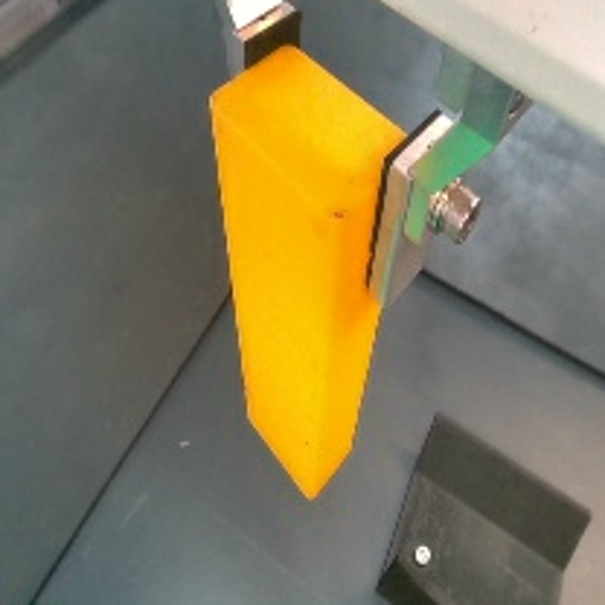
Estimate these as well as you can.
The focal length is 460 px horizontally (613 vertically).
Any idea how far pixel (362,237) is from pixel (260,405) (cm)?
12 centimetres
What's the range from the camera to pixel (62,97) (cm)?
34 centimetres
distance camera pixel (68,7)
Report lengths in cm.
34 centimetres
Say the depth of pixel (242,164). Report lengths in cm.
13 centimetres
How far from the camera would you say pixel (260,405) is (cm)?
22 centimetres
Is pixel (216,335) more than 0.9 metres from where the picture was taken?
Nope
